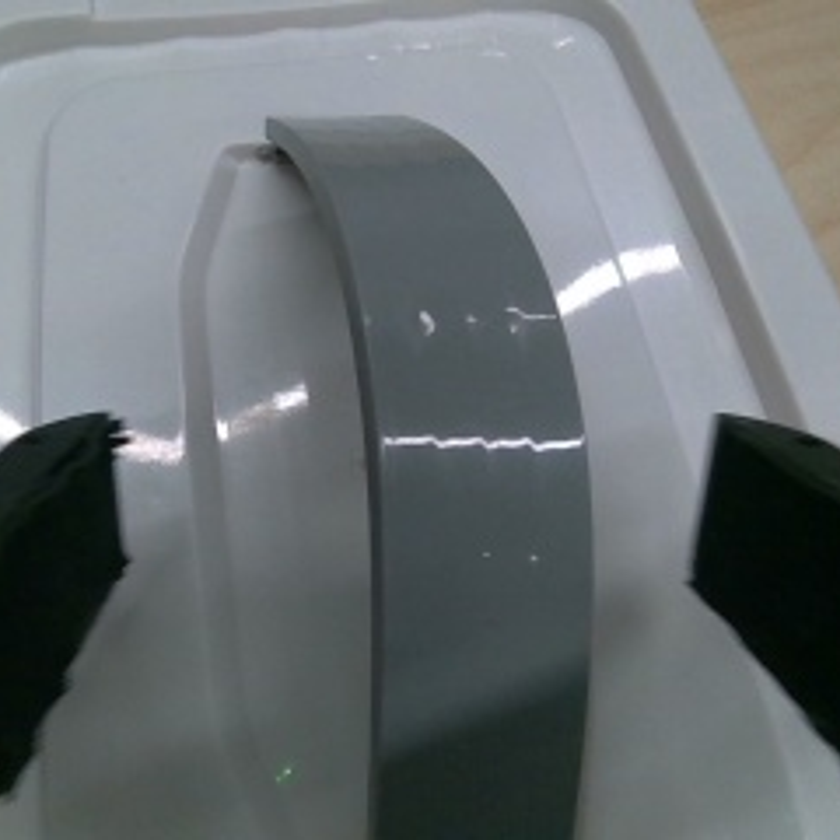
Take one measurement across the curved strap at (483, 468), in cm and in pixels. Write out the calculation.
Real size ≈ 2.4 cm
Edge pixels: (371, 486), (582, 453)
Size in the image = √((582 - 371)² + (486 - 453)²) = 214 px
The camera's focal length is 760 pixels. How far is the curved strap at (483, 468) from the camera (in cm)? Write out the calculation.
Depth = focal length × real size / size in the image = 760 × 2.4 / 214 = 8.5 cm
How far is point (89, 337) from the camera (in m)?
0.13
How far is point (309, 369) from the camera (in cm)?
12.9
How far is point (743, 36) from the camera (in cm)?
17.0
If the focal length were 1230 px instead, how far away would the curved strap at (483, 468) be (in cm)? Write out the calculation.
Depth = focal length × real size / size in the image = 1230 × 2.4 / 214 = 13.8 cm
